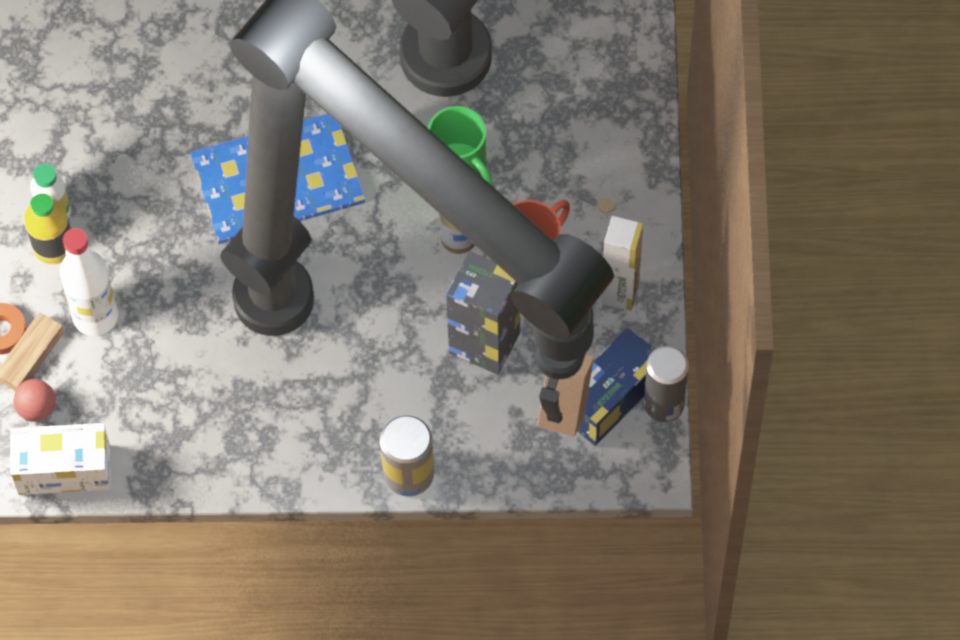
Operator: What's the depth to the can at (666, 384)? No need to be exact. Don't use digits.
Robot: Fourteen feet.
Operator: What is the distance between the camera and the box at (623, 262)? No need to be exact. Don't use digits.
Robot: Fifteen feet.
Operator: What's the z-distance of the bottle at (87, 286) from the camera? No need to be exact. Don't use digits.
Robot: Fifteen feet.
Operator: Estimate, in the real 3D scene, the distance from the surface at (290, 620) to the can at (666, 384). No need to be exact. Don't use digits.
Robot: Three feet.
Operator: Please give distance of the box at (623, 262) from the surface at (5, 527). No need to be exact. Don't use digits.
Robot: Four feet.
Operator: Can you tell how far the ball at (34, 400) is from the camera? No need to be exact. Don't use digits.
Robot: Fifteen feet.
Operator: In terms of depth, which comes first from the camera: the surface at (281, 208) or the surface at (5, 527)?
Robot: The surface at (281, 208).
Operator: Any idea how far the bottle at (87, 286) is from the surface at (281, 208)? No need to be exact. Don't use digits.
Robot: One foot.
